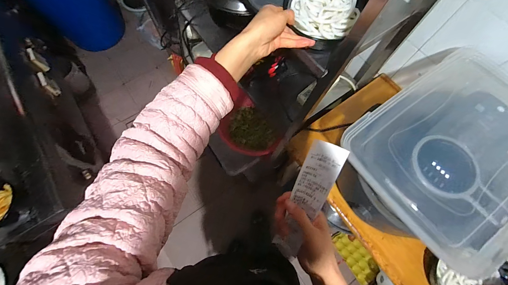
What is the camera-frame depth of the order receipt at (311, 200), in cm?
35.3
